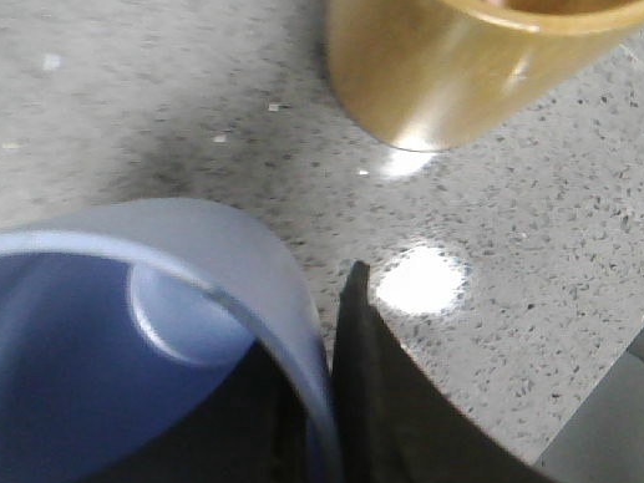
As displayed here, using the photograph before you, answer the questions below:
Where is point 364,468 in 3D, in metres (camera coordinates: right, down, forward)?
(0.005, 0.026, 0.073)

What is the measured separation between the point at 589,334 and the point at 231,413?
0.191 m

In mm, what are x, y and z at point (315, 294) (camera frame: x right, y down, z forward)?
(-2, 20, 233)

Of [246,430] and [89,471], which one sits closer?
[246,430]

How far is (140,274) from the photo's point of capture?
178 mm

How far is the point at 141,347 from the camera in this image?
0.175 m

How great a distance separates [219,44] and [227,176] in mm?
52

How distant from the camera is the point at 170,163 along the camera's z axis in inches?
9.19

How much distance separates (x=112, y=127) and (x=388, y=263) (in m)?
0.117

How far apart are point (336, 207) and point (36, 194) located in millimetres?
114

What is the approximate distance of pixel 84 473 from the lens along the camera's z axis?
0.445 ft

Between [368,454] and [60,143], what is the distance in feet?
0.664

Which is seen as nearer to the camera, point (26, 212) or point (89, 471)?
point (89, 471)

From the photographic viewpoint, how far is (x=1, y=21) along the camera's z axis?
23.5 cm

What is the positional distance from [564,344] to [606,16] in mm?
155

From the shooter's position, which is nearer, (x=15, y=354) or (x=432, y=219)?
(x=15, y=354)

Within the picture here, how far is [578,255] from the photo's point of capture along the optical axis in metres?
0.234

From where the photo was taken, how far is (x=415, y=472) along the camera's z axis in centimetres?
6.5

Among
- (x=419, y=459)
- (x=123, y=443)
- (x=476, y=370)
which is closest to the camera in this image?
(x=419, y=459)

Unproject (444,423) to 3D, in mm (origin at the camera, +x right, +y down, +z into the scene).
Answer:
(15, 23, 78)

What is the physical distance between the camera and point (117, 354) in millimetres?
164

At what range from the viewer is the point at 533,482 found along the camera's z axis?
0.216 ft

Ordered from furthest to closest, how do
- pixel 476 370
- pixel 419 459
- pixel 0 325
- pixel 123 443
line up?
pixel 476 370
pixel 123 443
pixel 0 325
pixel 419 459
